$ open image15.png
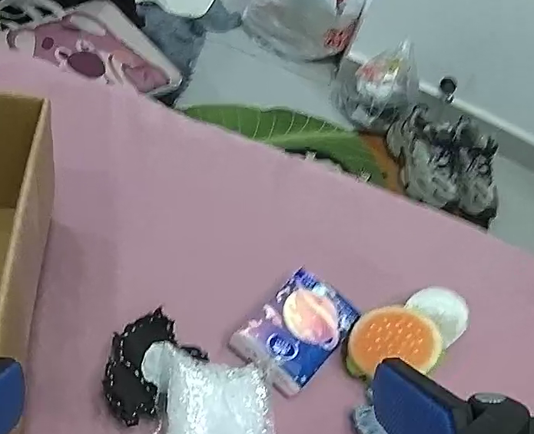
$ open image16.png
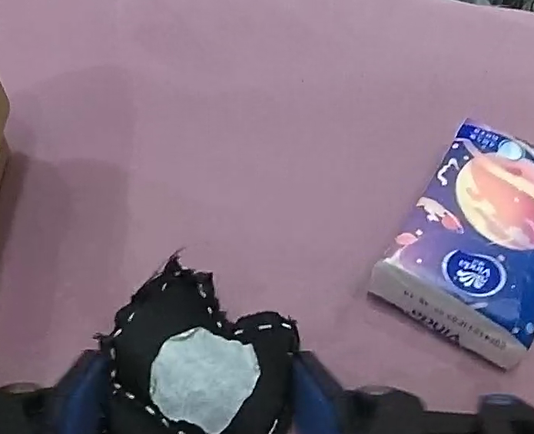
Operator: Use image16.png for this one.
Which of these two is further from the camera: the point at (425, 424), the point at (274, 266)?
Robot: point at (274, 266)
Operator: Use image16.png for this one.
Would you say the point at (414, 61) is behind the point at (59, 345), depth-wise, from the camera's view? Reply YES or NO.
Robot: YES.
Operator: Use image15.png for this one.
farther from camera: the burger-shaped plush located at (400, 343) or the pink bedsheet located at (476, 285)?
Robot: pink bedsheet
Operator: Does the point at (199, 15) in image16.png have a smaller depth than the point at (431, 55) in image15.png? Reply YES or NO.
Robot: YES.
